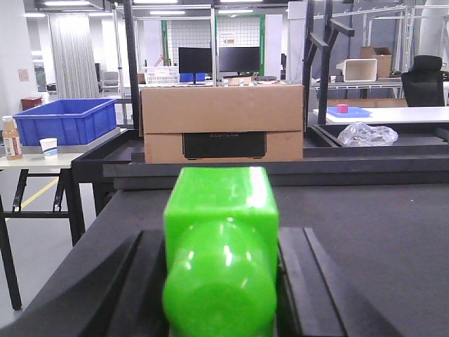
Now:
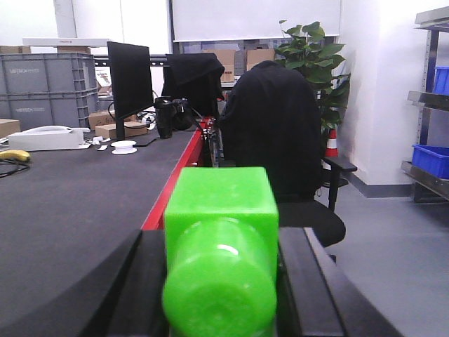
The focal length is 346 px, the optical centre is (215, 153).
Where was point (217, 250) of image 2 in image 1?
moved
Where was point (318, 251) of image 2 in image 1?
on the gripper
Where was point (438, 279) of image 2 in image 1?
out of view
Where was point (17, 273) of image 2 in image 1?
[56, 278]
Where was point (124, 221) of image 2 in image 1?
hidden
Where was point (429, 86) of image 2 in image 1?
out of view
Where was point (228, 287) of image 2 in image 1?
moved
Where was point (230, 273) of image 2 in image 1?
moved
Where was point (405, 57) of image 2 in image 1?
out of view
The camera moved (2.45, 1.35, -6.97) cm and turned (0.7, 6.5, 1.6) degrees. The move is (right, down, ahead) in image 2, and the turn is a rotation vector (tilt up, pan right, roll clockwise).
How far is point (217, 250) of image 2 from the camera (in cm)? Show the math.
Match in image 1: it moved, so can't triangulate
Estimated depth ≈ 7.8 cm
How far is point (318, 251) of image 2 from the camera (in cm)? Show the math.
Match in image 1: it moves with the camera, so can't triangulate
Estimated depth ≈ 9.6 cm
